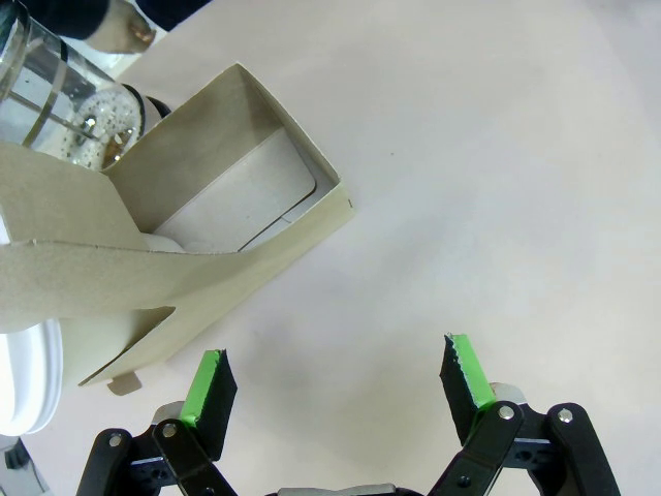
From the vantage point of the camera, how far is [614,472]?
19.5 cm

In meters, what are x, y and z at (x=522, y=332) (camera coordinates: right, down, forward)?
(0.126, 0.052, 0.221)

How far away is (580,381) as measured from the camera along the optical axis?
210 millimetres

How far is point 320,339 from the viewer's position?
23.9 cm

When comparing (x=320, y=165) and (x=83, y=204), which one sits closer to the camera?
(x=83, y=204)

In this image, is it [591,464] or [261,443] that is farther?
[261,443]

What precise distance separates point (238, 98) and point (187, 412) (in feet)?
0.543

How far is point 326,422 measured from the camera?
0.765ft

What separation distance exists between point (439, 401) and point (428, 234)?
0.110m

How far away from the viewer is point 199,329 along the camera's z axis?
9.46 inches

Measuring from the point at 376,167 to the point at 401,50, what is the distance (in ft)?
0.324

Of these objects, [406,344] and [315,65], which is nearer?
[406,344]

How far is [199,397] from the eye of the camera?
0.103 metres

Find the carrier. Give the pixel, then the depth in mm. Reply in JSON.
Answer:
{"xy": [218, 197], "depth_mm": 259}

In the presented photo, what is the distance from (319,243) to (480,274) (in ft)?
0.352

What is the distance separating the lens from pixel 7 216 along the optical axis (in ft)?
0.259

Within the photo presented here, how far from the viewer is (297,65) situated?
0.856ft

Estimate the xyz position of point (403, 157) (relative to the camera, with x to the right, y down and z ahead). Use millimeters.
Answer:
(49, -64, 243)

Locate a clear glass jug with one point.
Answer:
(52, 98)
